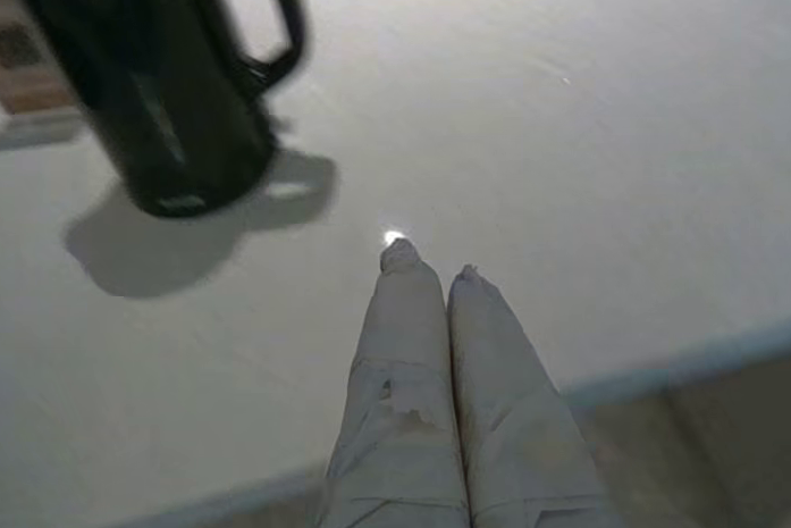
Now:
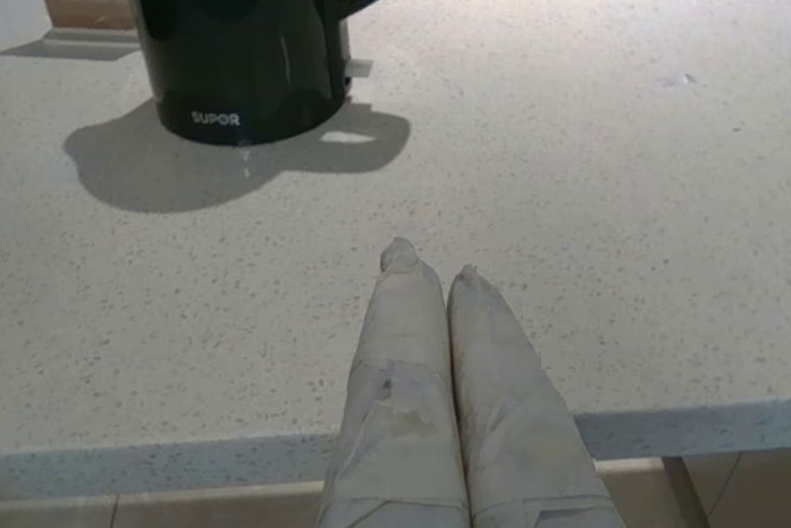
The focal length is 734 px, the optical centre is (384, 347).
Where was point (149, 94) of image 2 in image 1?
[112, 175]
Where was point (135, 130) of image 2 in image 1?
[114, 216]
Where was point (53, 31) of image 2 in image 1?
[9, 120]
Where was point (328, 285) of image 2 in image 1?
[304, 337]
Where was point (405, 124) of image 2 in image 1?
[329, 162]
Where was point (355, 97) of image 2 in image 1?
[282, 144]
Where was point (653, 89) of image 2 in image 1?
[527, 81]
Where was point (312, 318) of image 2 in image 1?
[299, 369]
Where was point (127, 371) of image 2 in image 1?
[180, 441]
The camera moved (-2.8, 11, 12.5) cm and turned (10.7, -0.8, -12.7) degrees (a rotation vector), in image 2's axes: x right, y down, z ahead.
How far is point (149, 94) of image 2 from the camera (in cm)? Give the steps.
In image 1: (112, 175)
Lens distortion: small
Corrected for the turn = (112, 175) rotated by (-10.7, 0.8, 12.7) degrees = (160, 263)
Shift in y = 263 - 94 = 169 px
Pixels from centre = 263 - 347 = -84 px
Depth = (focal length × move down - pixels from centre × move ahead) / shift = (734 × 11 - (-84) × 12.5) / 169 = (8074 - (-1050)) / 169 = 9124 / 169 = 54.0 cm
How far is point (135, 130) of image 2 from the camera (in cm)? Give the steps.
In image 1: (114, 216)
Lens distortion: small
Corrected for the turn = (114, 216) rotated by (-10.7, 0.8, 12.7) degrees = (151, 300)
Shift in y = 300 - 130 = 170 px
Pixels from centre = 300 - 347 = -47 px
Depth = (focal length × move down - pixels from centre × move ahead) / shift = (734 × 11 - (-47) × 12.5) / 170 = (8074 - (-587.5)) / 170 = 8661.5 / 170 = 51.0 cm
